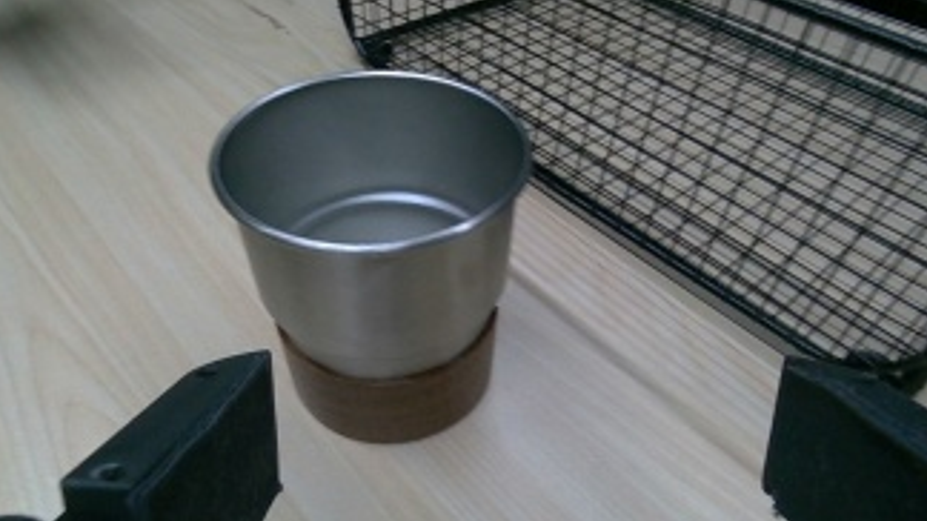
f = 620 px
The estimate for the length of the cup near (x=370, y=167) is 10.5 cm.
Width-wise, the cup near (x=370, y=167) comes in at 6.8 cm.
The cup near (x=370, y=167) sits 19.8 cm from the camera.
